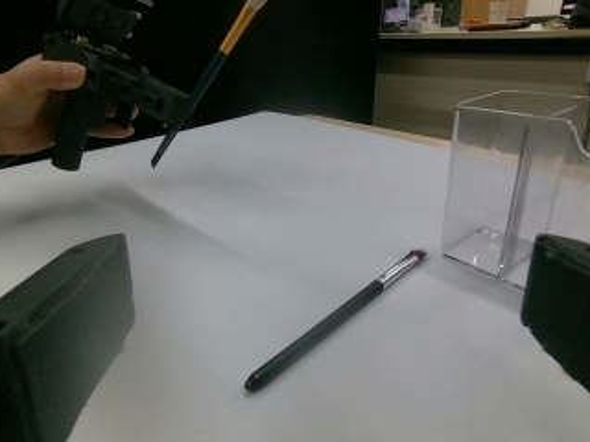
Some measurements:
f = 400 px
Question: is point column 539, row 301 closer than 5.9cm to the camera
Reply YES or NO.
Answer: NO.

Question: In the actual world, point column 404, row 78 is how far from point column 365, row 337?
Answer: ~172.0cm.

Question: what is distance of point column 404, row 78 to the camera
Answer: ~172.8cm.

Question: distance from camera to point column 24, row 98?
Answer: ~30.3cm.

